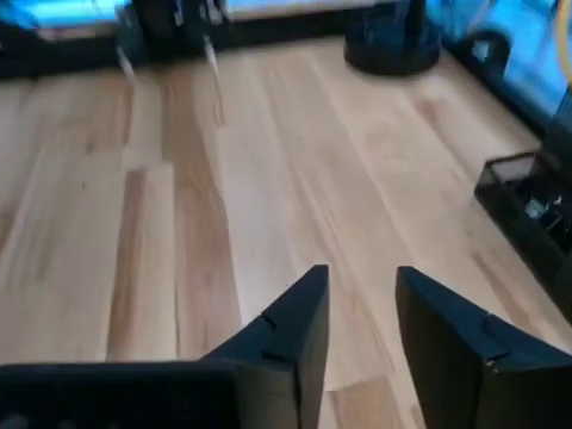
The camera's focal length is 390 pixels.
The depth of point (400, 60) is 0.460 meters.
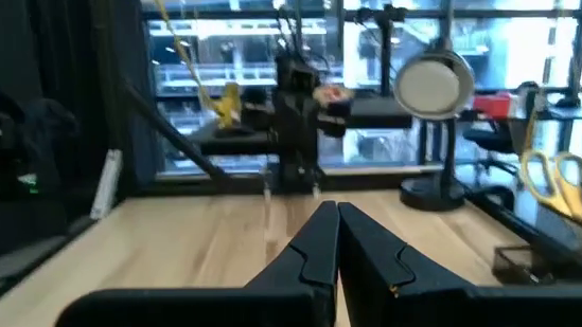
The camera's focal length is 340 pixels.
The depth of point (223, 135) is 1.063 meters.
